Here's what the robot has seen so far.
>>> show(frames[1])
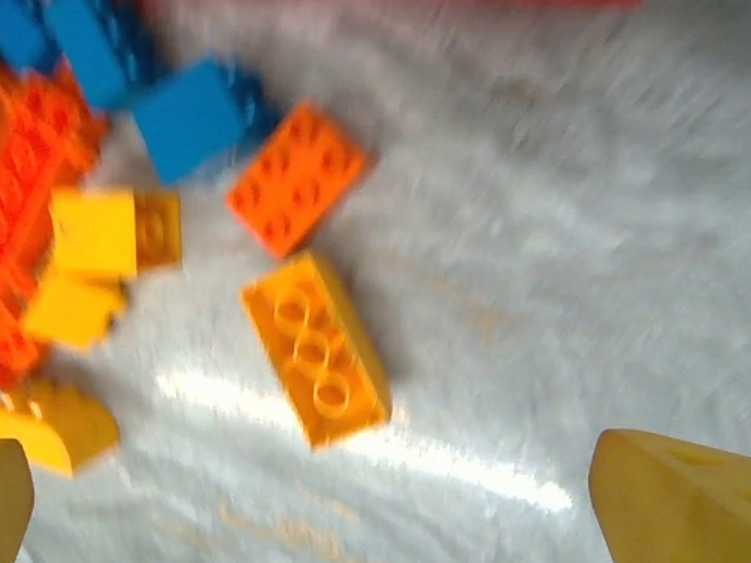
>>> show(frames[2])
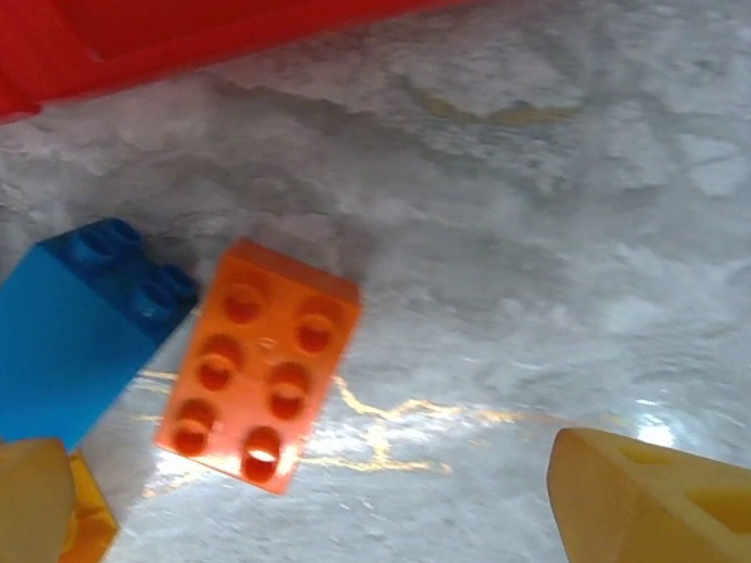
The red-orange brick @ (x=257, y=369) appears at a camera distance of 0.124 metres.
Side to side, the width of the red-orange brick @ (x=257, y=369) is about 0.031 metres.
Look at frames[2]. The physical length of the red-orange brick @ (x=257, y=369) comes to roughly 0.049 metres.
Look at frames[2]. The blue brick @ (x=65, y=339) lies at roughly 0.114 metres from the camera.
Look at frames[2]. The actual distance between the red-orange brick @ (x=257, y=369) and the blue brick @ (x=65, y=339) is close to 0.039 metres.
